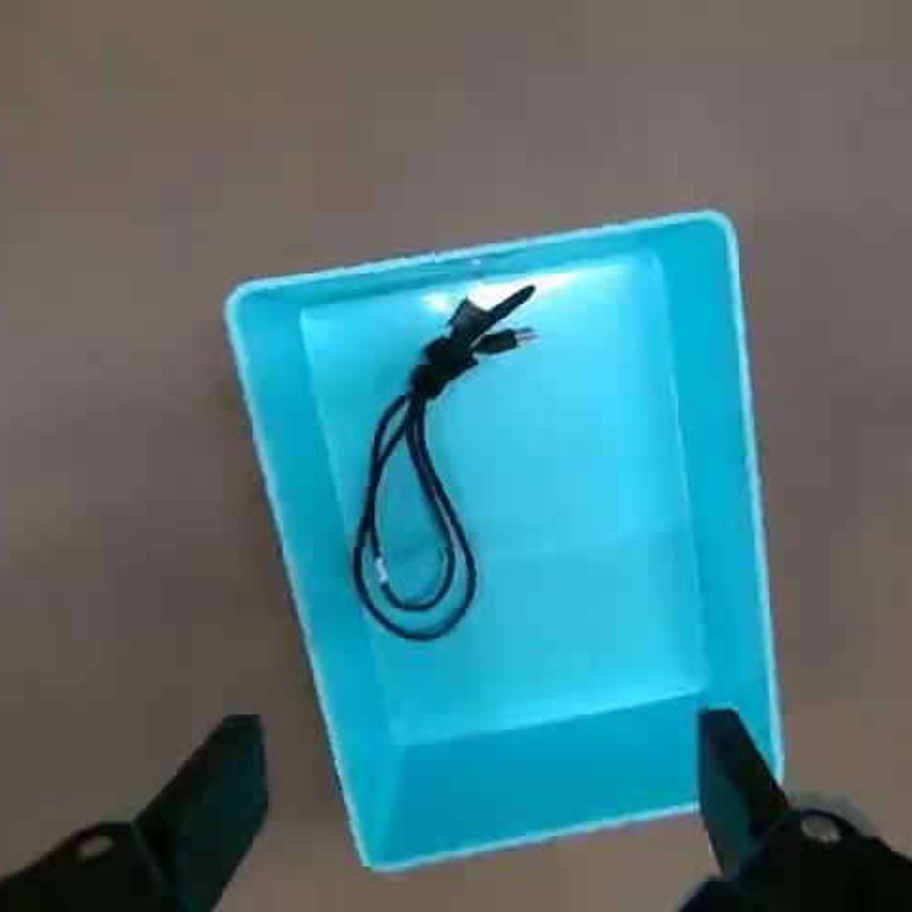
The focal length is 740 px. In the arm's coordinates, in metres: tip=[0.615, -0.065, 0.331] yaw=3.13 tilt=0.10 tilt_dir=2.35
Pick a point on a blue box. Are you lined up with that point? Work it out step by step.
Blue box: pixel (728, 477)
Where the gripper would land: (480, 452)
Gap right in the image ≈ 0.138 m
Gap up in the image ≈ -0.005 m
Image right, in the arm's axes = (cos(yaw), sin(yaw)) = (cos(3.13), sin(3.13)) = (-1.000, 0.012)
Image up, in the arm's axes = (-sin(yaw), cos(yaw)) = (-0.012, -1.000)
Move = gap right · image right + gap up · image up = 0.138 · (-1.000, 0.012) + (-0.005) · (-0.012, -1.000) = (-0.138, 0.007) m
Target = tip + move = (0.615, -0.065) + (-0.138, 0.007) = (0.477, -0.058) m
Length of the move = √((-0.138)² + 0.007²) = 0.138 m
Lined up (within 0.02 m)? 0.138 ≥ 0.02, so no
